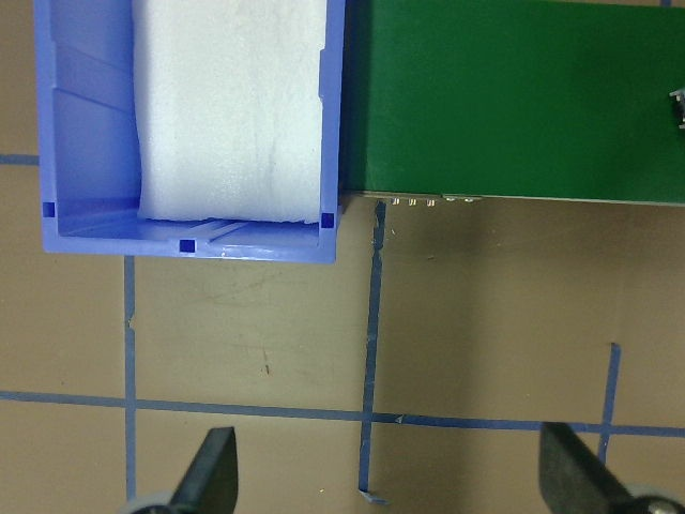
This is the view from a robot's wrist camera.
Question: How much up or down, in tool terms, separates the jaws' aim from the white foam in inches?
Answer: Up 7.4 inches

Question: The white foam - right of the hand or not?
Answer: No

Question: Would the gripper still be short of the white foam after advancing 4 inches in the direction it points?
Answer: Yes

